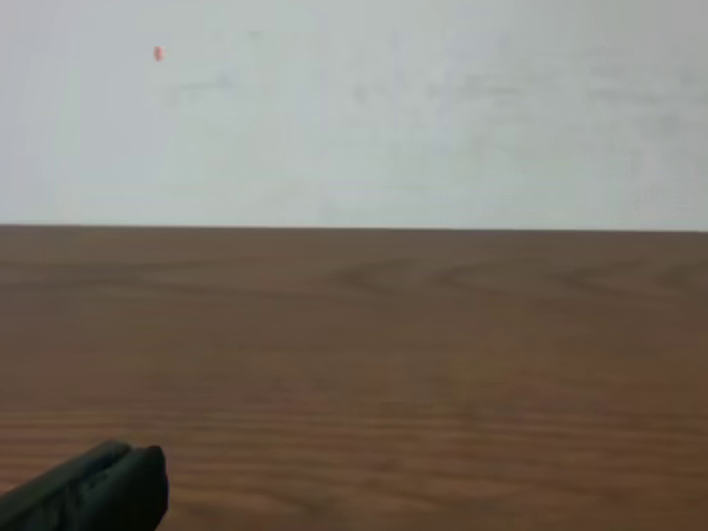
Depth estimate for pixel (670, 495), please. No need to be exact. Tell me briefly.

That's 33 cm.

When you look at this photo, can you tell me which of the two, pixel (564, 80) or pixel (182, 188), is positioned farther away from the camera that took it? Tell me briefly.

pixel (182, 188)

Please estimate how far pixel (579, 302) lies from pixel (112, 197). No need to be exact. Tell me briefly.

Around 45 cm, point to point.

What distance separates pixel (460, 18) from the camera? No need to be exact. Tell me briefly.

About 53 cm.

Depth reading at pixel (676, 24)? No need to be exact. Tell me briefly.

Close to 51 cm.

